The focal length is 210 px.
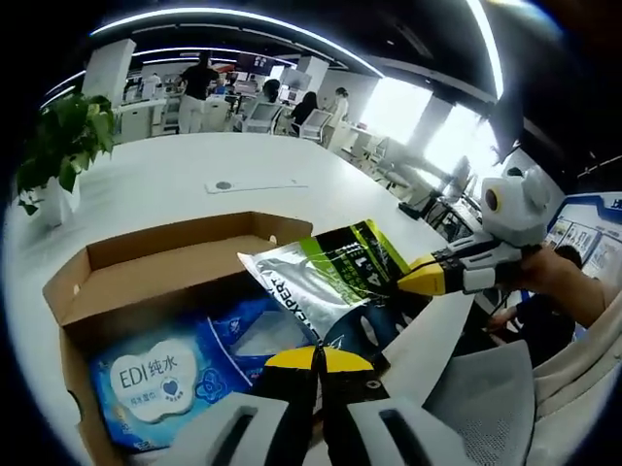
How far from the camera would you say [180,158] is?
19.21 inches

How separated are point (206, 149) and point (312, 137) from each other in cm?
255.6

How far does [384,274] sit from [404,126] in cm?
489.6

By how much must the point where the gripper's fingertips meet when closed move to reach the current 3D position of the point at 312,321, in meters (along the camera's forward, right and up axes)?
(0.012, -0.003, 0.003)

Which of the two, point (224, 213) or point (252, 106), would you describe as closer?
point (224, 213)

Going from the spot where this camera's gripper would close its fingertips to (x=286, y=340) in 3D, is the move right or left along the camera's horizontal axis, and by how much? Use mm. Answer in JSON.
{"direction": "left", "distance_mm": 32}

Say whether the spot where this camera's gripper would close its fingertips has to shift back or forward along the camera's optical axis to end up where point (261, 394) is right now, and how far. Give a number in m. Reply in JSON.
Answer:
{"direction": "back", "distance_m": 0.067}

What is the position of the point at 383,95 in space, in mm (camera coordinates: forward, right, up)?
(3708, 1520, 3847)

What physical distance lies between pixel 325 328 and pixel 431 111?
4974 mm

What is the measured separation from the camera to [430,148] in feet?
11.418

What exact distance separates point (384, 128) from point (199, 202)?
4.912 meters

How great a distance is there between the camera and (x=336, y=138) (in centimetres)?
351.6

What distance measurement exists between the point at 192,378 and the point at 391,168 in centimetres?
308.5

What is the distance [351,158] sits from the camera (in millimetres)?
4002

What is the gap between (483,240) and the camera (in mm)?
172

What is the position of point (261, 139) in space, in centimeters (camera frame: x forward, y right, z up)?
(84.4, -28.3, 54.9)

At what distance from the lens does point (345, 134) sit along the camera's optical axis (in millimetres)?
3637

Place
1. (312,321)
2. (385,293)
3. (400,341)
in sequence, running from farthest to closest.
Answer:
(400,341), (385,293), (312,321)

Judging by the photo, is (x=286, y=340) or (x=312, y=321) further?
(x=286, y=340)

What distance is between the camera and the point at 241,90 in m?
2.104

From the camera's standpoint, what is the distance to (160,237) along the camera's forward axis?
0.768 ft

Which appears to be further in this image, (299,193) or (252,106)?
(252,106)

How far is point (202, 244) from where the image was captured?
281 mm

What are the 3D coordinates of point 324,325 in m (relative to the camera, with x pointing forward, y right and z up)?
(0.138, 0.002, -0.051)

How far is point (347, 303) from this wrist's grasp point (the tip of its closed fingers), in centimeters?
4.2

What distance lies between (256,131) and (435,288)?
2.729m

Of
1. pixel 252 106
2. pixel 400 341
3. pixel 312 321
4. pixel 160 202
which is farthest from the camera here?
pixel 252 106
